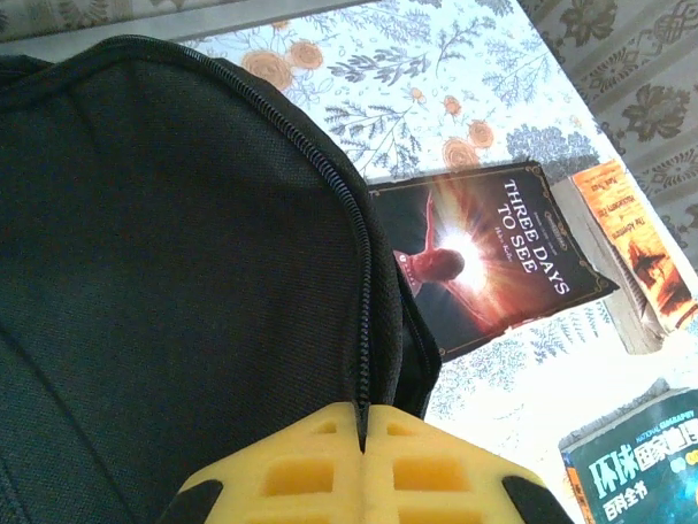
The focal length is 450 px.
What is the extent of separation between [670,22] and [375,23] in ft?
1.065

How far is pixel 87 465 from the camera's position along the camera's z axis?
0.183 metres

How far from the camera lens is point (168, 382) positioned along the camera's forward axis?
198 millimetres

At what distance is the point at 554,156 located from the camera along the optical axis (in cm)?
45.3

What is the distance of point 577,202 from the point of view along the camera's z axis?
405 millimetres

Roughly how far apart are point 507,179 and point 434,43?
156mm

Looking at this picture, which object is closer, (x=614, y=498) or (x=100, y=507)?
(x=100, y=507)

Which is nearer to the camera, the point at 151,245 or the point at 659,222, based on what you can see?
the point at 151,245

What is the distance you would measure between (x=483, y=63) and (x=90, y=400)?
1.470ft

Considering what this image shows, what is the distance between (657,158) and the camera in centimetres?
53.5

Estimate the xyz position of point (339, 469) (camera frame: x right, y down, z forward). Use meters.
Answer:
(-0.001, 0.031, 0.067)

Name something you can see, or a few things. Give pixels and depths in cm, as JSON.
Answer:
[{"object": "bag", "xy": [155, 277], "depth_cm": 21.1}, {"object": "orange book", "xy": [631, 253], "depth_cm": 41.3}]

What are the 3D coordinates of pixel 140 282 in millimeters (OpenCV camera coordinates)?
(-98, 10, 212)

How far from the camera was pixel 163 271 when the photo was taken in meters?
0.211

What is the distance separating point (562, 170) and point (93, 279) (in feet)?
1.398

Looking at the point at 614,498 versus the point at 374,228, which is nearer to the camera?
the point at 374,228

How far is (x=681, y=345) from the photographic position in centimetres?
44.3

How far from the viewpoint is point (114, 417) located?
0.634 feet
